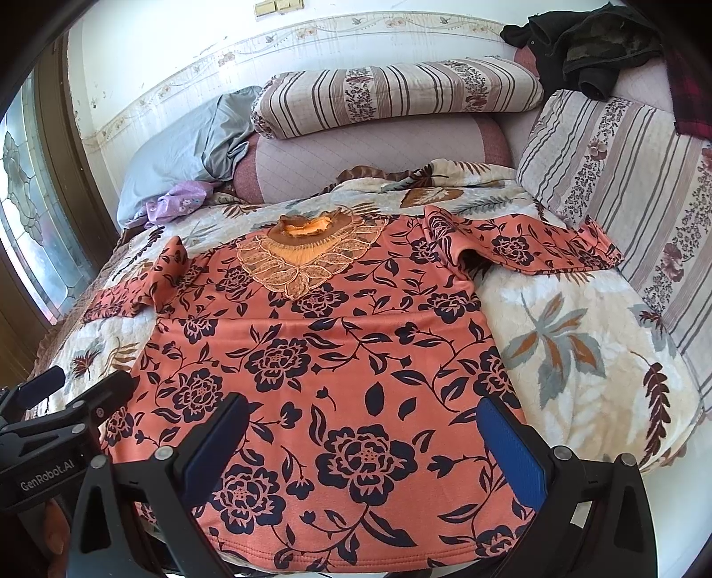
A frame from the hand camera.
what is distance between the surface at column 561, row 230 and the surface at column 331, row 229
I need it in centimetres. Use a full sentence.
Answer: A straight line from the surface at column 561, row 230 to the surface at column 331, row 229 would be 44.2cm long.
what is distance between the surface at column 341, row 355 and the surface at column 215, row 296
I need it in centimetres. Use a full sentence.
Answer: A straight line from the surface at column 341, row 355 to the surface at column 215, row 296 would be 25.0cm long.
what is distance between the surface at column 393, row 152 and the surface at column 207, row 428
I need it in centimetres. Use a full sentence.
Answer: A straight line from the surface at column 393, row 152 to the surface at column 207, row 428 would be 69.9cm long.
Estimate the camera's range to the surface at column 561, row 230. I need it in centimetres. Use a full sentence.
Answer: The z-distance from the camera to the surface at column 561, row 230 is 40.2cm.
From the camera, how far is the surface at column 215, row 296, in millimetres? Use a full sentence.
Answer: From the viewpoint of this photo, the surface at column 215, row 296 is 390mm away.
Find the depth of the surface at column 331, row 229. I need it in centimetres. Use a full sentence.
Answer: The range from the camera to the surface at column 331, row 229 is 46.9cm.
